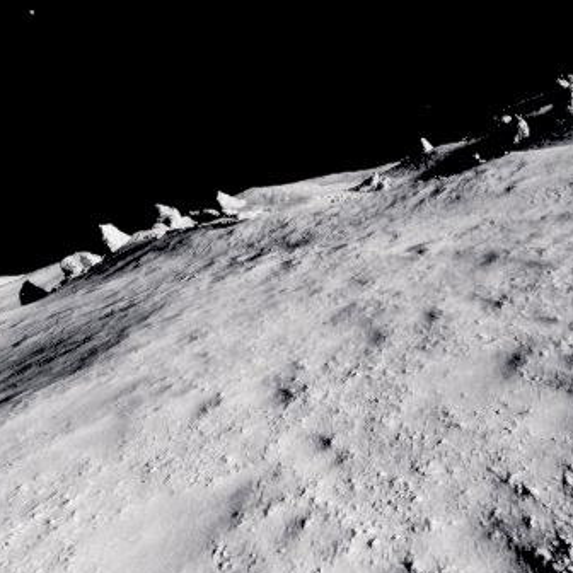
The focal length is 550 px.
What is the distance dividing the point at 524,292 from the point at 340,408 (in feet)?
14.6

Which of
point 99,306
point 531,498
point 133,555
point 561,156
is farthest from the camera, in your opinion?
point 561,156

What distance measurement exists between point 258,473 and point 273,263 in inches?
556

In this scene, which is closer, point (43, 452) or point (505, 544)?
point (505, 544)

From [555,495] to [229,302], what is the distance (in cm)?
1040

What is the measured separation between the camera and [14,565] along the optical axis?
5484 millimetres

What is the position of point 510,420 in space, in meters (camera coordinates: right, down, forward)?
(2.47, 1.48, 5.66)

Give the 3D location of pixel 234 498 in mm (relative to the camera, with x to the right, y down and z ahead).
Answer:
(-497, 2159, 5568)

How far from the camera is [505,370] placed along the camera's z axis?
669 centimetres

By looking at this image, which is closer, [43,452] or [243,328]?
[43,452]

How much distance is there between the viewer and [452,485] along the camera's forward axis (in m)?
4.99

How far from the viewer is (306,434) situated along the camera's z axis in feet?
21.2

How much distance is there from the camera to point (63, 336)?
16.8 meters

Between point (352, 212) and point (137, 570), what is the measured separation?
24.4 m

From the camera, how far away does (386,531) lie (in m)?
4.68

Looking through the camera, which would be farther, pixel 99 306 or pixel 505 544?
pixel 99 306

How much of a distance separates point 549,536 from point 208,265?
20.8 meters

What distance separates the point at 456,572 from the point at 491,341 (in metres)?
4.18

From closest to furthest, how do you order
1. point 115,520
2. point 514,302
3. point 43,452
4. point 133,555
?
point 133,555 < point 115,520 < point 43,452 < point 514,302

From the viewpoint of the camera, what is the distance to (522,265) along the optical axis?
1075cm

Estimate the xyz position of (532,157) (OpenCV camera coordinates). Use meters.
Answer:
(12.26, -6.36, 25.85)

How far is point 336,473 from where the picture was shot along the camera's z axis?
562cm

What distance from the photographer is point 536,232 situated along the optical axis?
529 inches
